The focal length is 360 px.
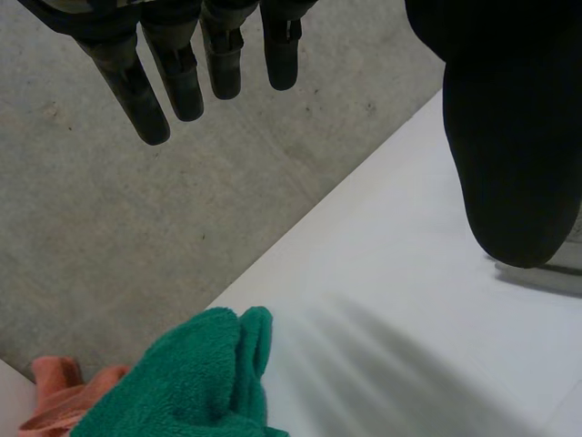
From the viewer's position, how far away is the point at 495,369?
0.209 m

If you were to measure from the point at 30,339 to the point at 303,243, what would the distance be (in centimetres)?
47.2

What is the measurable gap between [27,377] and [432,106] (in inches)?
34.34

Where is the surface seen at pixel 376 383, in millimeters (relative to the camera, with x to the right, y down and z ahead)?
(61, 117, 257)

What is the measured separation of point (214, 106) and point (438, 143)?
0.381 m

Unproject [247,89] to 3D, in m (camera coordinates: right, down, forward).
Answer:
(-0.080, -0.240, 0.648)

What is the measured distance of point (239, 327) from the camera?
0.361m

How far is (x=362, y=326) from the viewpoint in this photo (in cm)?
31.6

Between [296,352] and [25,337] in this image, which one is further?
[25,337]

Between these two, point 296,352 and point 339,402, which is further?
point 296,352

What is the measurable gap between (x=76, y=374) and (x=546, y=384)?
0.658 metres

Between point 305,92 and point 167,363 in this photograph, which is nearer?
point 167,363

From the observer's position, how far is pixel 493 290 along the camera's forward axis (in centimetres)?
25.3

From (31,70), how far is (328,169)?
1.701ft

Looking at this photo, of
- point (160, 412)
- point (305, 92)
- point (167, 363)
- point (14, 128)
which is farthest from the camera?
point (305, 92)

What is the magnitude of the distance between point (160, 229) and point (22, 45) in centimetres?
34.4

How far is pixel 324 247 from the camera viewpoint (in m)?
0.508

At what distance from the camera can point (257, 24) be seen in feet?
2.108

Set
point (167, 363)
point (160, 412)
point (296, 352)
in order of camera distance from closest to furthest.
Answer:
1. point (160, 412)
2. point (167, 363)
3. point (296, 352)

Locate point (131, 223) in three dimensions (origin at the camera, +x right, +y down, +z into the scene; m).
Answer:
(-0.274, 0.003, 0.608)

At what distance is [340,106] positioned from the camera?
0.708m

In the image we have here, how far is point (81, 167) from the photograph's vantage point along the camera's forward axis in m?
0.576

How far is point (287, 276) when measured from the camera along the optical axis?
0.510m
